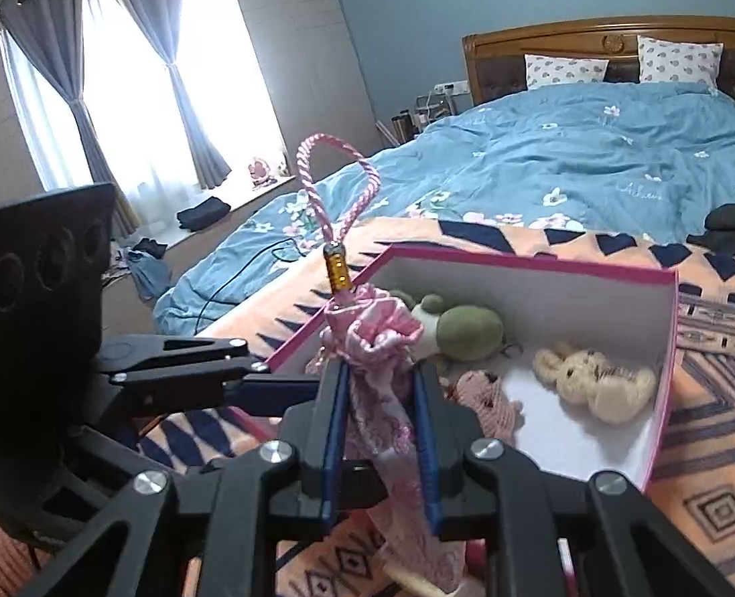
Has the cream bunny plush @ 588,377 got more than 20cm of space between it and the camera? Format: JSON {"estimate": true}
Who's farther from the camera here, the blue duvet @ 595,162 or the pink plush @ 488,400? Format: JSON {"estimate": "blue duvet"}
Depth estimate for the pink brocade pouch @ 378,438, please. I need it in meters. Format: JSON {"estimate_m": 0.112}
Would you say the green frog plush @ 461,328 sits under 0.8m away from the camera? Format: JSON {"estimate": true}
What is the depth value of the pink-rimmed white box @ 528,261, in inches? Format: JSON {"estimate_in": 13.4}
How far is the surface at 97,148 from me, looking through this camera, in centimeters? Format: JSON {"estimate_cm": 189.0}
